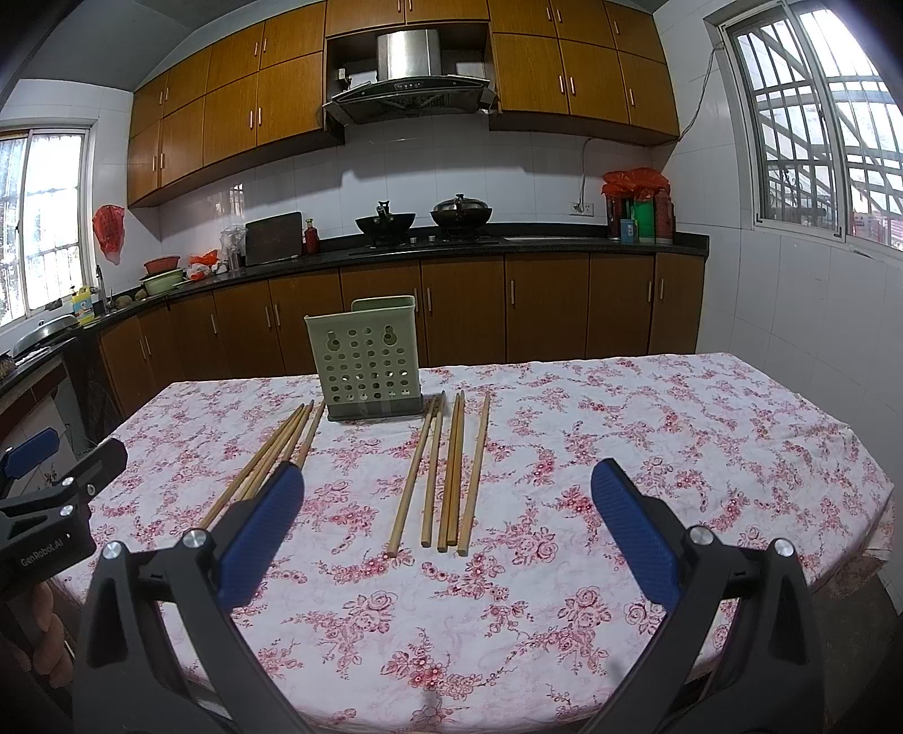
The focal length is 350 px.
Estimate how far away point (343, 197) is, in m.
1.848
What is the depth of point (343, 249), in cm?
195.8
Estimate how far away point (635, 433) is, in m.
0.362
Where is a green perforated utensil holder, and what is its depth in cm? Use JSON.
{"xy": [367, 359], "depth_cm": 40.7}
